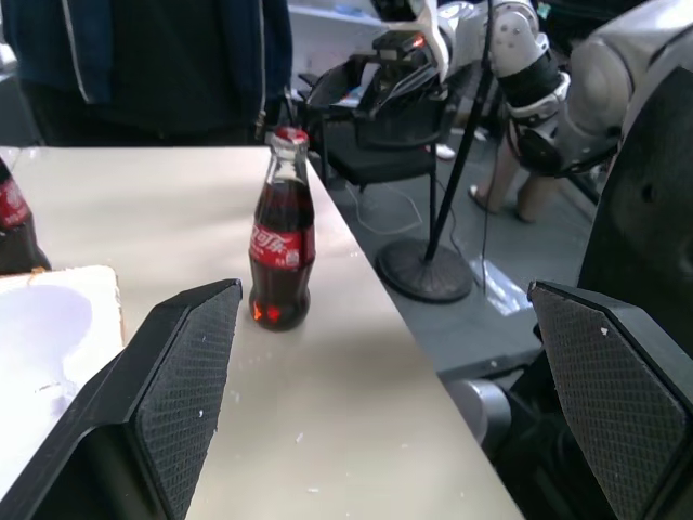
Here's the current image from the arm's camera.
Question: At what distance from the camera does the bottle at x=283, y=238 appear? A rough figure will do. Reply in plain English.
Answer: Somewhere near 339 mm.

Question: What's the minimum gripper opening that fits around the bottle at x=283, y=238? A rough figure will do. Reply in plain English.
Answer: Just about 49 mm.

